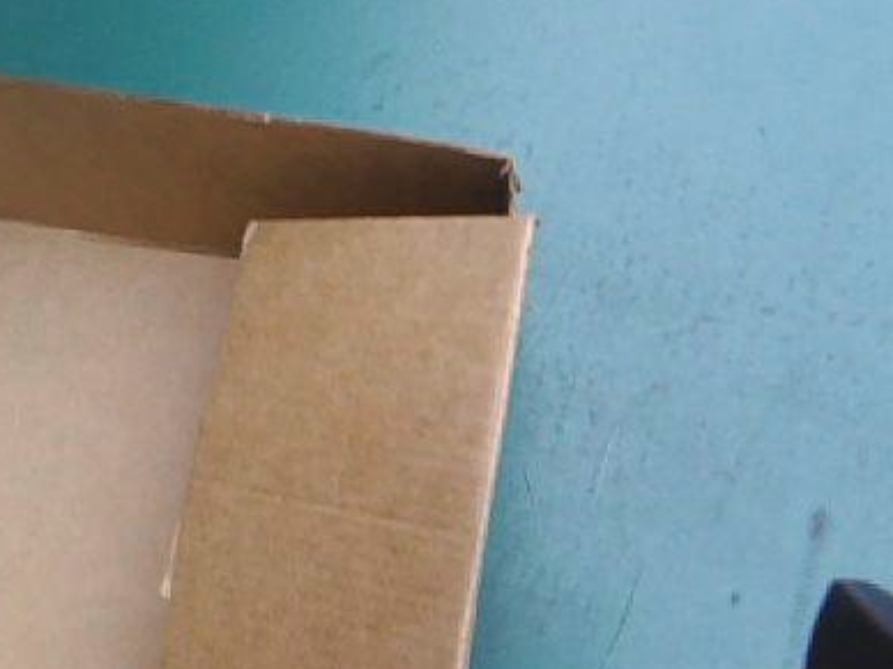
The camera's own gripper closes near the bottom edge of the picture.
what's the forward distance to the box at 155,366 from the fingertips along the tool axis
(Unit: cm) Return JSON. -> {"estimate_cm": 27.8}
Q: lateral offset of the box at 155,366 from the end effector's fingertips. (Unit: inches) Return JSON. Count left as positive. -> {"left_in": 3.2}
